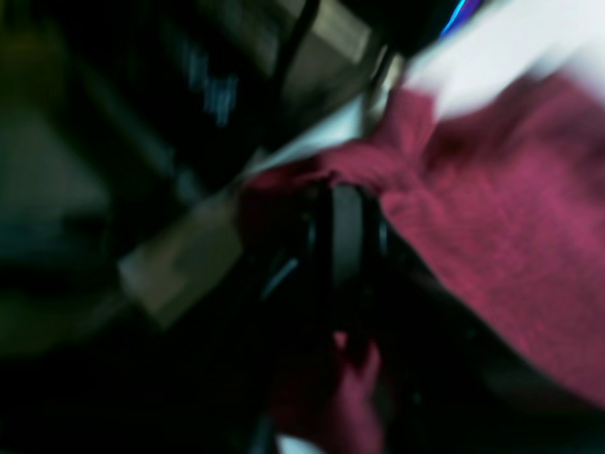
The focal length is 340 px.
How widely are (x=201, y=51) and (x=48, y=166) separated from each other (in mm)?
581

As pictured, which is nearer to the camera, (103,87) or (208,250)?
(208,250)

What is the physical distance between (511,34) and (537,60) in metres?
0.027

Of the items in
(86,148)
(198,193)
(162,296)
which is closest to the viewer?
(162,296)

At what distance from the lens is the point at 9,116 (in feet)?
3.326

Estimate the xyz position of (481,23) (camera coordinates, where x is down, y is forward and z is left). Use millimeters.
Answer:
(-149, 241, -132)

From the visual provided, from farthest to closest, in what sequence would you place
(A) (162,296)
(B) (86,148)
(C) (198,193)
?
(B) (86,148) > (C) (198,193) > (A) (162,296)

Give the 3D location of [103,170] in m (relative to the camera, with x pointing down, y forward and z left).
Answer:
(-0.151, 0.964, 0.528)

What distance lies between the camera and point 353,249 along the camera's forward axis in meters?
0.099

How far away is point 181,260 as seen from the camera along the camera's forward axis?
0.185m

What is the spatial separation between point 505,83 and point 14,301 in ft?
3.678

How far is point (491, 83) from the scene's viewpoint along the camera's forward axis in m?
0.223

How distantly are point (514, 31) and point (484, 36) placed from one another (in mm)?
25

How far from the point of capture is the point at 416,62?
0.229m

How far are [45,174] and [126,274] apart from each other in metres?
1.005

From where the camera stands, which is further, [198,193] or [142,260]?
[198,193]

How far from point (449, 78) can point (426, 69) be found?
0.053 feet

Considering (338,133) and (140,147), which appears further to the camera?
(140,147)

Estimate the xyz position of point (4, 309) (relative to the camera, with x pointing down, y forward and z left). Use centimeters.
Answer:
(20.5, 89.7, 73.2)

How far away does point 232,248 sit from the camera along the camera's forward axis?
0.185 metres

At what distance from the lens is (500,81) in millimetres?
223

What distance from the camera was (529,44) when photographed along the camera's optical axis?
23.4 centimetres

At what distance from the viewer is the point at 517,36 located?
0.237m
